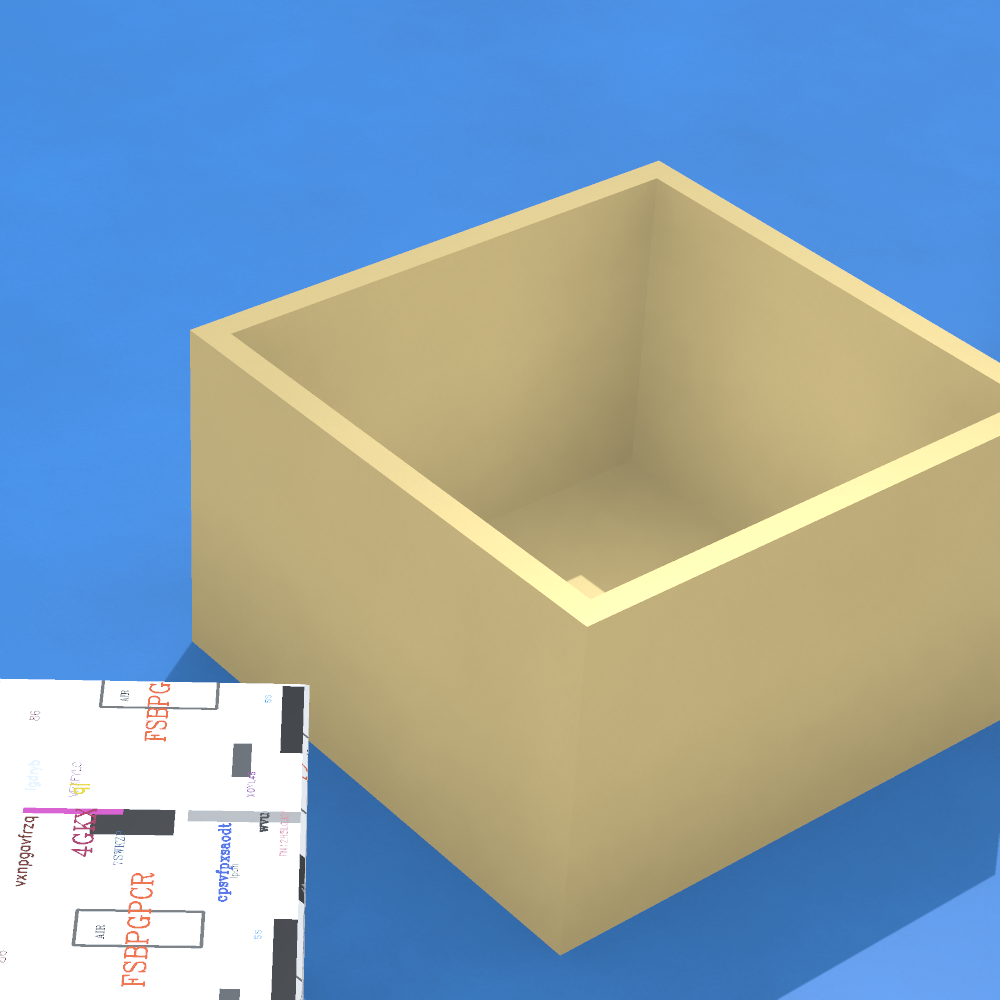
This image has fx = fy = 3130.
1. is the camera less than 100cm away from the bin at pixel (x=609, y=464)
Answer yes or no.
Yes.
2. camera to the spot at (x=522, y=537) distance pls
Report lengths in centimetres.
61.9cm.
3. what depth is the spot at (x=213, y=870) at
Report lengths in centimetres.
44.7cm.
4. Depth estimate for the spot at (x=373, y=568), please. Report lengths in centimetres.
53.0cm.
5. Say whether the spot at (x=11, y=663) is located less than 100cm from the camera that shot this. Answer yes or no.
Yes.
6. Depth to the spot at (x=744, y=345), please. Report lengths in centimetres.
60.3cm.
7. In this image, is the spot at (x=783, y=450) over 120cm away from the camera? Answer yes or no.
No.
